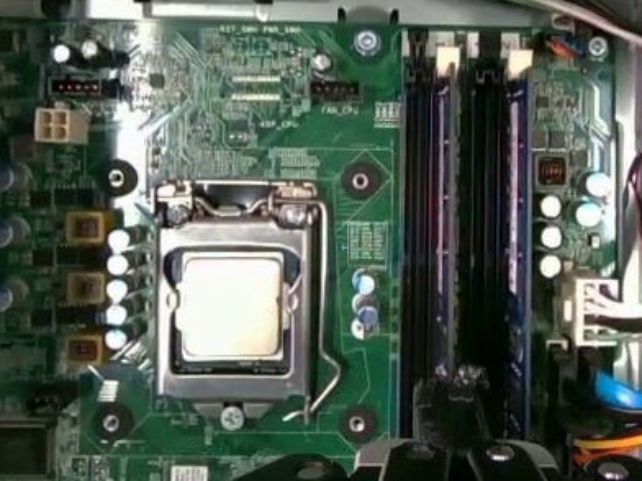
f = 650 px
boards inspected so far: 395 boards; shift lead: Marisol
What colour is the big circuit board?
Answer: The circuit board is green.
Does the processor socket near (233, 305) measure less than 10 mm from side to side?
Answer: No.
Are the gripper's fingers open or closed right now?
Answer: They look closed.
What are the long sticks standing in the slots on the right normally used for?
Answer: They are memory modules, which hold data a computer is working with.
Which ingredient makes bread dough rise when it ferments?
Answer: Yeast
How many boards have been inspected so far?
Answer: 395 boards
